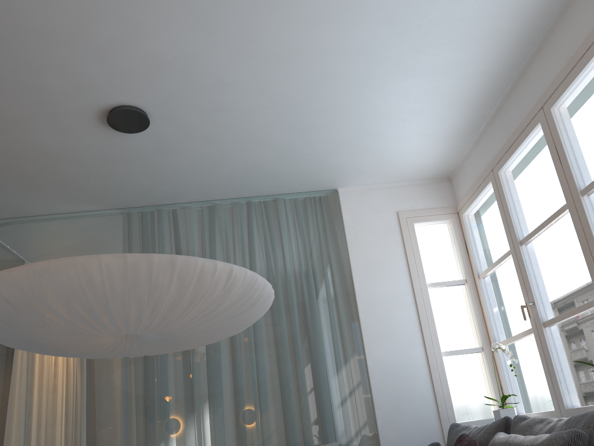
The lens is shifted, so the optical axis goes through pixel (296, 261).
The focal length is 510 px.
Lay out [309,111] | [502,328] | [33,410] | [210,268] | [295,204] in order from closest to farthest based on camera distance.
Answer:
[210,268]
[309,111]
[33,410]
[295,204]
[502,328]

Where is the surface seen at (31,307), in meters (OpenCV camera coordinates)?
(-1.04, 0.18, 2.02)

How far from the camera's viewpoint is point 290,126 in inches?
129

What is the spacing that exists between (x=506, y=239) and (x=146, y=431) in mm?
26839

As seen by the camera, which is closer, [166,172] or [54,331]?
[54,331]

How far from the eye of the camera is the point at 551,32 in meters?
2.72

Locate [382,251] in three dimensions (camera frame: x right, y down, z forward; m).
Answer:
(0.67, -0.08, 4.03)

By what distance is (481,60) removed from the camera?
2.91 meters

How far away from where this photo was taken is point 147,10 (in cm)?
231

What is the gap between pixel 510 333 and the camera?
34786mm

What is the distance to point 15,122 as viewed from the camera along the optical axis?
9.60 feet

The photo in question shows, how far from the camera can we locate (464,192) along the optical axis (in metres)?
4.02

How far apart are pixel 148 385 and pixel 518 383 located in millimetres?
34973

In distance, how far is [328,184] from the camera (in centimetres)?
411

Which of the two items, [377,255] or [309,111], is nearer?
[309,111]

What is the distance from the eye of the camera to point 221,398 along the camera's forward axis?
3596 mm

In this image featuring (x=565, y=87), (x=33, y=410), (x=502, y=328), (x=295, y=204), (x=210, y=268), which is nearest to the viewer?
(x=210, y=268)

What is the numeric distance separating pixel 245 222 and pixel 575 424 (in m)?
2.76

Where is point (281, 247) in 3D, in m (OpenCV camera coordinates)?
(-0.12, -0.11, 4.00)

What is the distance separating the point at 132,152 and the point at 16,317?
1.58m

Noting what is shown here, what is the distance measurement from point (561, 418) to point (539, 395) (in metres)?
26.9

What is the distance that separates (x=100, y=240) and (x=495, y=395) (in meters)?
3.15

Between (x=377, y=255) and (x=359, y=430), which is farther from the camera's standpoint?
(x=377, y=255)
